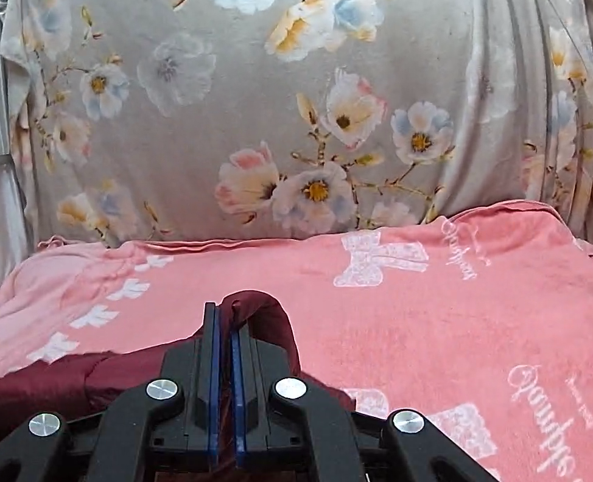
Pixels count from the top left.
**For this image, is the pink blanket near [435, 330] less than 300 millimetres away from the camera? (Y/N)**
N.

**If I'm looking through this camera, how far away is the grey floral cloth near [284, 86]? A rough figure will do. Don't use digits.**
Eight hundred fifty-five millimetres.

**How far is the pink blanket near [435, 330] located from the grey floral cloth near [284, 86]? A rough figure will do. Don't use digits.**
Six hundred thirty-seven millimetres.

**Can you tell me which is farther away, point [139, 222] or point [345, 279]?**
Point [139, 222].

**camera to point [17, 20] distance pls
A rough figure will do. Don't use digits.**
Seven hundred fifty-eight millimetres.

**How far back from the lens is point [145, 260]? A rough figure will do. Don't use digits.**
One thousand forty-eight millimetres.

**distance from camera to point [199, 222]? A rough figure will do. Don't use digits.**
One thousand forty-four millimetres.

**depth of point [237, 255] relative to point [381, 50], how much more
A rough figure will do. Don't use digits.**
One hundred eighty-three millimetres.

